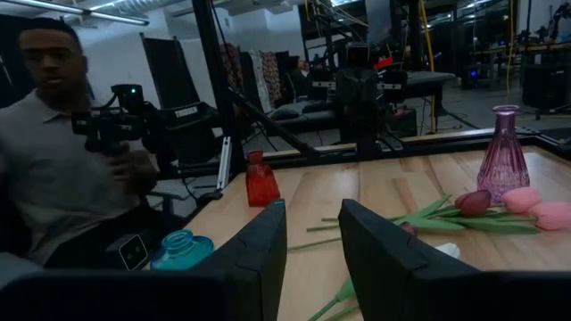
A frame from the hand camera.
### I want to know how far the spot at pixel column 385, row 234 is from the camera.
Approx. 3.0 in.

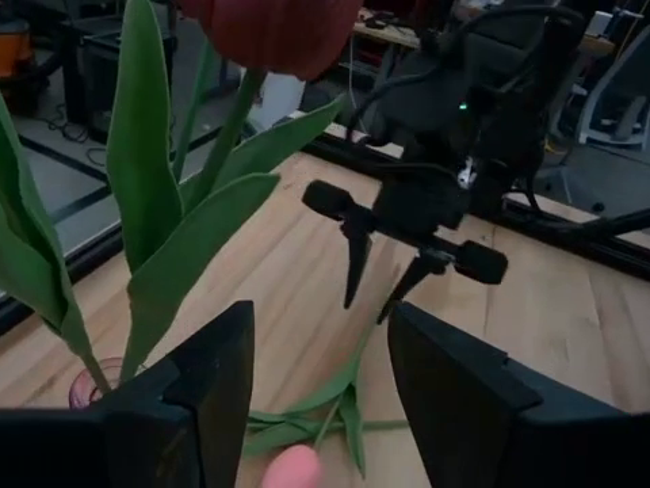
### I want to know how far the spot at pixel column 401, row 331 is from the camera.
Approx. 3.9 in.

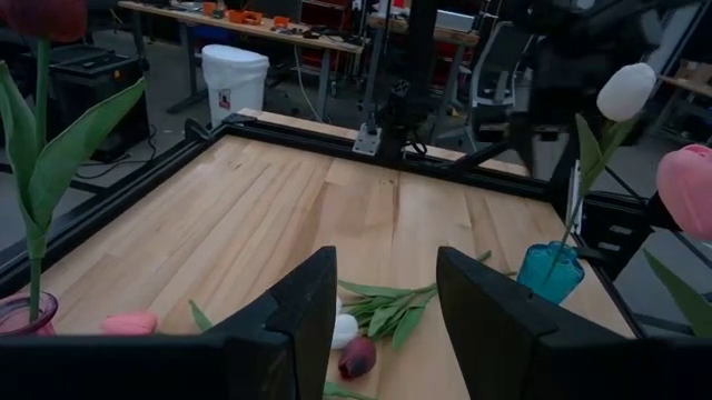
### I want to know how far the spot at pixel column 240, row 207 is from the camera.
Approx. 22.8 in.

